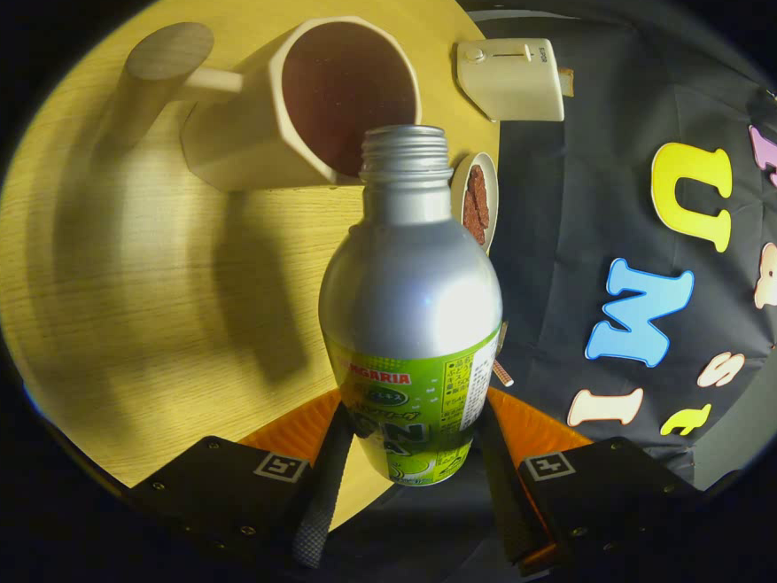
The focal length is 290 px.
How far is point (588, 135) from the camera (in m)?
0.593
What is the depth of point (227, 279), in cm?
18.6
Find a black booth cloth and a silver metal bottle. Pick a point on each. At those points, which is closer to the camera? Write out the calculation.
Black booth cloth: pixel (590, 238), depth ≈ 65.9 cm
Silver metal bottle: pixel (410, 299), depth ≈ 7.6 cm
Depths: 7.6 < 65.9
Closer: silver metal bottle
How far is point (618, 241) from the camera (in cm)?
62.6
